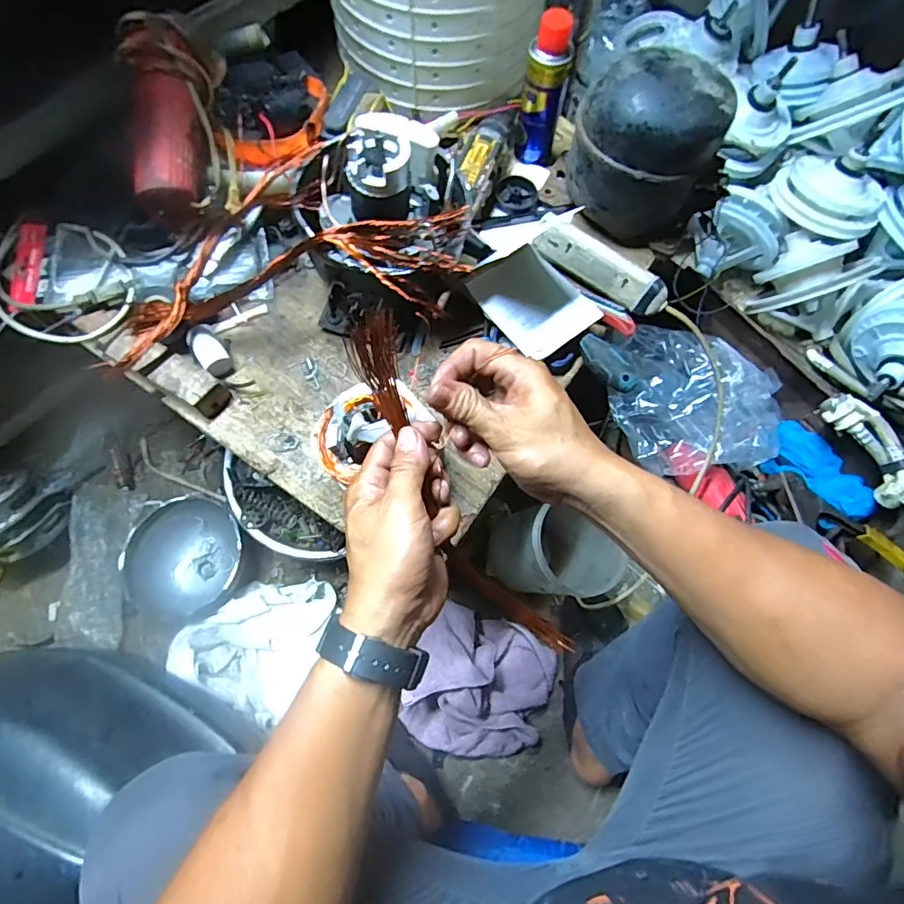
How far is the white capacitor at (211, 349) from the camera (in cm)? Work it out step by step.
Endpoints: (188, 332), (233, 373)
True span ≈ 6.9 cm
Span in pixels = sqrt((233 - 188)^2 + (373 - 332)^2) = 61 px
Focal length ≈ 510 px
Depth = focal length * true span / span in pixels = 510 * 6.9 / 61 = 57.7 cm
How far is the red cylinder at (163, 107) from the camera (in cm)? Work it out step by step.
Endpoints: (163, 13), (185, 228)
True span ≈ 22.9 cm
Span in pixels = sqrt((185 - 163)^2 + (228 - 13)^2) = 216 px
Depth = focal length * true span / span in pixels = 510 * 22.9 / 216 = 54.1 cm
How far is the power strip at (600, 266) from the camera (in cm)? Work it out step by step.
Endpoints: (544, 231), (664, 308)
True span ≈ 17.2 cm
Span in pixels = sqrt((664 - 544)^2 + (308 - 231)^2) = 143 px
Depth = focal length * true span / span in pixels = 510 * 17.2 / 143 = 61.3 cm
